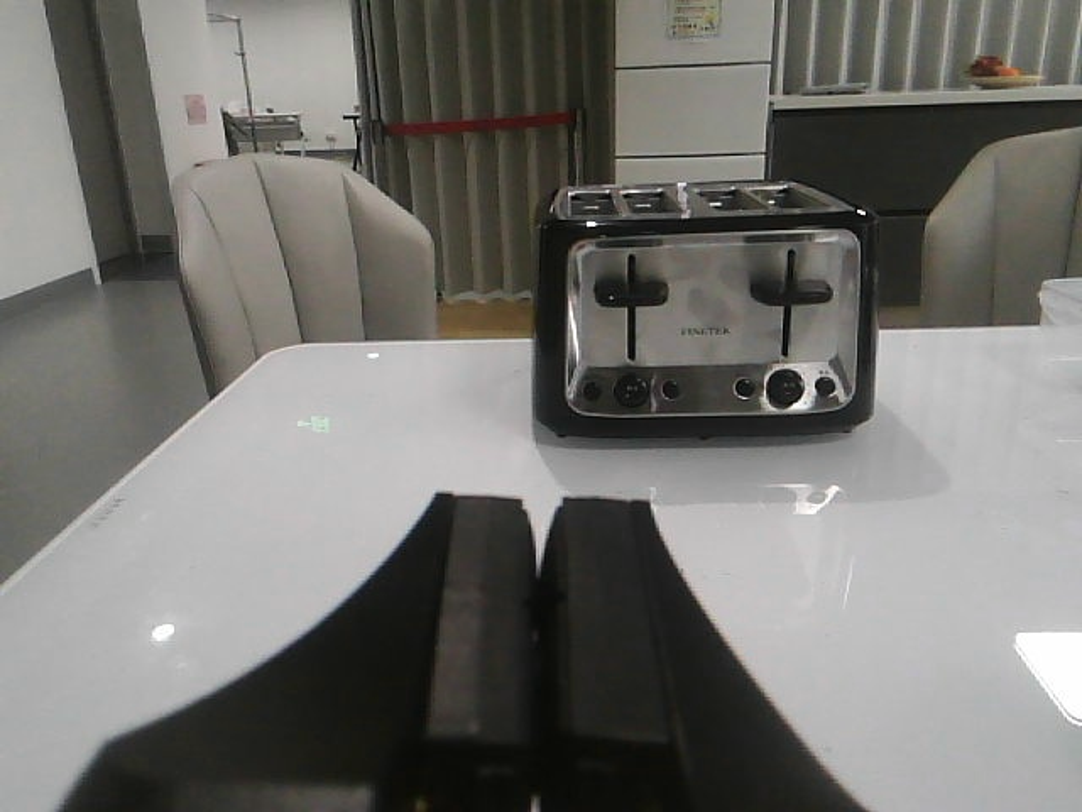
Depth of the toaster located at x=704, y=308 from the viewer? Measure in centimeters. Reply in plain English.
Along the camera's viewing axis, the toaster located at x=704, y=308 is 61.3 cm out.

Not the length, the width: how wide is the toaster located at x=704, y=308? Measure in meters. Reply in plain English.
The real-world width of the toaster located at x=704, y=308 is close to 0.249 m.

